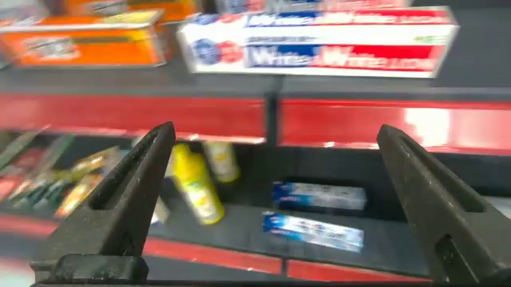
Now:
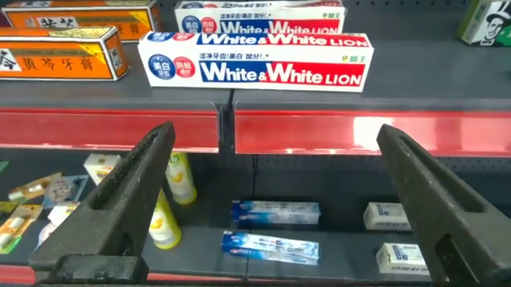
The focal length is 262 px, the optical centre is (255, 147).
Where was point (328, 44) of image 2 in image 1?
[397, 22]
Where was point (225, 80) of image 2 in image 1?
[274, 65]
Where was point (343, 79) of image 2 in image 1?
[410, 63]
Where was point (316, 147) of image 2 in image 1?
[372, 142]
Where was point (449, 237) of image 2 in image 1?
on the gripper
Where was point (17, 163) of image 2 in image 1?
[80, 137]
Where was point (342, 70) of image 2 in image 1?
[409, 53]
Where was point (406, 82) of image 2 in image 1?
[491, 64]
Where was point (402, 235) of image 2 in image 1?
hidden
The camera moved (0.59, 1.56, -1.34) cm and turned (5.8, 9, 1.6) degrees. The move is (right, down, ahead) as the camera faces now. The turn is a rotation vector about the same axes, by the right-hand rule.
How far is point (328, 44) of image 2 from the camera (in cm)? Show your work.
In image 1: (397, 22)
Lens distortion: small
With the camera's turn undone = (397, 22) rotated by (-5.8, -9, -1.6) degrees = (340, 57)
Shift in y = 57 - 44 = 13 px
Pixels from centre = 57 - 147 = -90 px
Depth = (focal length × move down - pixels from centre × move ahead) / shift = (262 × 1.56 - (-90) × (-1.34)) / 13 = (408.72 - 120.6) / 13 = 288.12 / 13 = 22.2 cm
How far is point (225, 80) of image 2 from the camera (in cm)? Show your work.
In image 1: (274, 65)
Lens distortion: small
With the camera's turn undone = (274, 65) rotated by (-5.8, -9, -1.6) degrees = (231, 93)
Shift in y = 93 - 80 = 13 px
Pixels from centre = 93 - 147 = -54 px
Depth = (focal length × move down - pixels from centre × move ahead) / shift = (262 × 1.56 - (-54) × (-1.34)) / 13 = (408.72 - 72.36) / 13 = 336.36 / 13 = 25.9 cm
